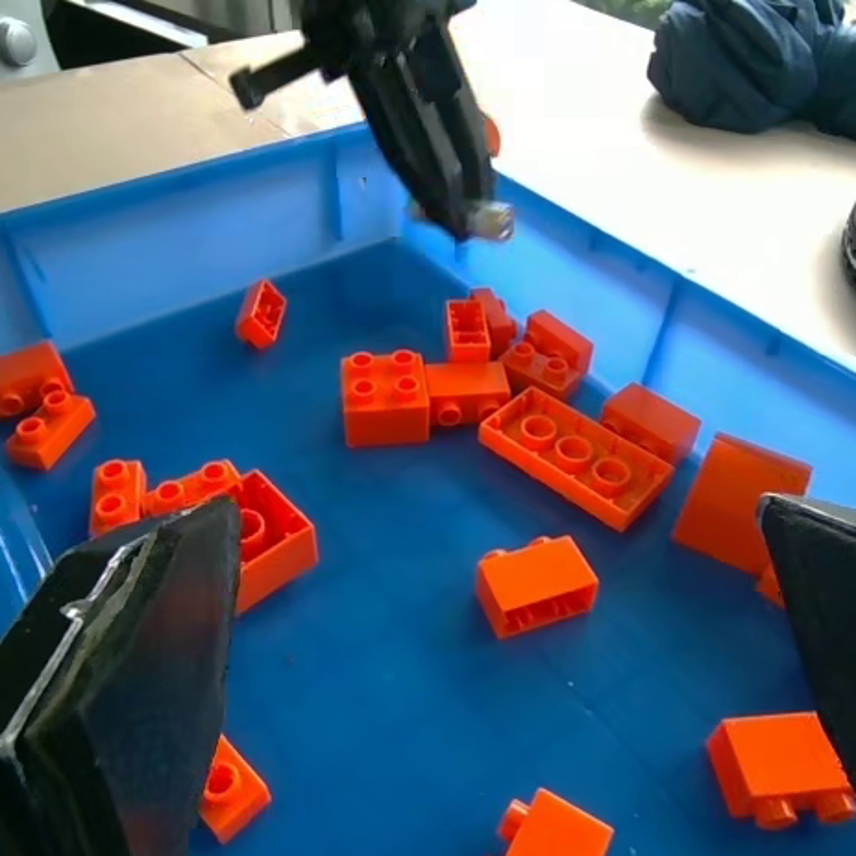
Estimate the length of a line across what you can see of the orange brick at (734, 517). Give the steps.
True span ≈ 3.8 cm
Endpoints: (716, 559), (765, 449)
Apparent span = √((765 − 716)² + (559 − 449)²) = 120 px
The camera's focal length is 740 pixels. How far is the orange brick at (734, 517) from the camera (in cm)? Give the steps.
Distance from the camera = focal length × true span ÷ apparent span = 740 × 3.8 ÷ 120 = 23.4 cm
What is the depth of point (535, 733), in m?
0.191
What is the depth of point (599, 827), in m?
0.161
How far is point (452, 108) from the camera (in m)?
0.275
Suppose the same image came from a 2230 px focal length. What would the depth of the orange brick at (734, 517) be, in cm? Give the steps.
Distance from the camera = focal length × true span ÷ apparent span = 2230 × 3.8 ÷ 120 = 70.6 cm
